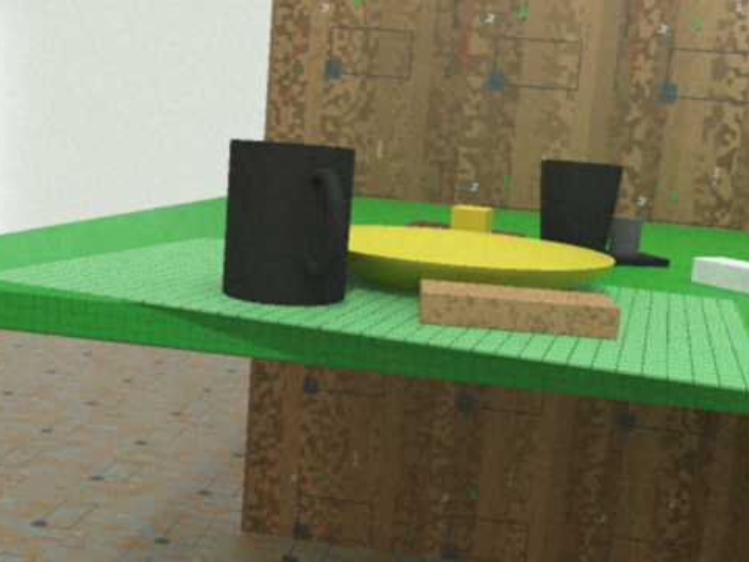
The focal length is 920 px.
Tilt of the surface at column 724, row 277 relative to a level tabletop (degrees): 90 deg
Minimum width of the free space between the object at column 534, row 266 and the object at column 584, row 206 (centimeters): 5.6 cm
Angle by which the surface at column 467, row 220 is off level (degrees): 90 deg
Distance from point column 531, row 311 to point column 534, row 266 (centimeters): 26.0 cm
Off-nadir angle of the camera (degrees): 81 deg
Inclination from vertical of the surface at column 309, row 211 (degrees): 0 deg
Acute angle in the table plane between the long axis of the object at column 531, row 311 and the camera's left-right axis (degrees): 2 deg
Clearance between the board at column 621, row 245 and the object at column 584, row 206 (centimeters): 1.3 cm
